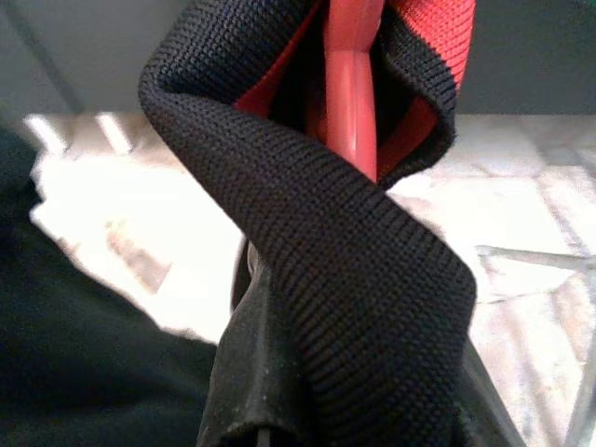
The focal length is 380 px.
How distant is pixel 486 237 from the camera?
2.839ft

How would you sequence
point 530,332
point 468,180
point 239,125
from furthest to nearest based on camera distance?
point 468,180 > point 530,332 > point 239,125

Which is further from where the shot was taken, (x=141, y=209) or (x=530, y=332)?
(x=141, y=209)

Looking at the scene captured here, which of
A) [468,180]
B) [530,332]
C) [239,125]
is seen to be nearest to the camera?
[239,125]

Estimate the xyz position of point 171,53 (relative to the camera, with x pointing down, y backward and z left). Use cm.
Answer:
(-2.8, -6.3, 2.1)

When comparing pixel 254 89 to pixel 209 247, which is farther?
pixel 209 247

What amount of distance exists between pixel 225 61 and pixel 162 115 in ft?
0.046

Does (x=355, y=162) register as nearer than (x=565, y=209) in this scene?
Yes

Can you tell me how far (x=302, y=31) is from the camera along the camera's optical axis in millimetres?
69

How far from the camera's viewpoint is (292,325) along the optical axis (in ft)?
0.197

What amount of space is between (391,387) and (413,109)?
0.173 feet

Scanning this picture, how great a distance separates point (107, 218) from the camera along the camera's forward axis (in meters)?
0.950

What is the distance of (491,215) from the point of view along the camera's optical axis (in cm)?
89.5

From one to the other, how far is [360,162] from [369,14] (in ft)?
0.085

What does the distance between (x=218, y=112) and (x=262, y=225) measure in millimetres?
21

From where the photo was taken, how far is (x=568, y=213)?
88.8 centimetres

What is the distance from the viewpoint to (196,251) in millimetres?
886

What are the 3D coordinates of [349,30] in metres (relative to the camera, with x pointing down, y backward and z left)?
(-0.034, -0.067, -0.009)

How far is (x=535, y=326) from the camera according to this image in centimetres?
75.4

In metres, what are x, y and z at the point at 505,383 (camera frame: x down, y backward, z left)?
(0.301, -0.700, -0.389)

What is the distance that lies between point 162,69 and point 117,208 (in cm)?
100.2

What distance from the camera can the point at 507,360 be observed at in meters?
0.722

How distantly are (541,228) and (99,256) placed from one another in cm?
104.2
